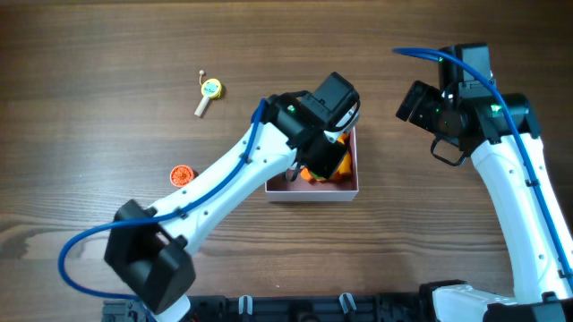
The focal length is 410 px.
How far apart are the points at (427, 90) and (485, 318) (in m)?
0.344
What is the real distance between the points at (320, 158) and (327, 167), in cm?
2.8
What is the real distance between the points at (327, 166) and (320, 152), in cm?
4.8
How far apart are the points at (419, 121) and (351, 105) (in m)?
0.143
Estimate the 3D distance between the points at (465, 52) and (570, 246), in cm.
25.7
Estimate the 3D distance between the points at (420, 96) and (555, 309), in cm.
38.1
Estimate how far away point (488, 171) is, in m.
0.473
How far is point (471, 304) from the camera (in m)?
0.561
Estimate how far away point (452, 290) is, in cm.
64.9
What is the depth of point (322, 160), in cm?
65.7
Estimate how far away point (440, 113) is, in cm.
59.7
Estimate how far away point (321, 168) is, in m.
0.664
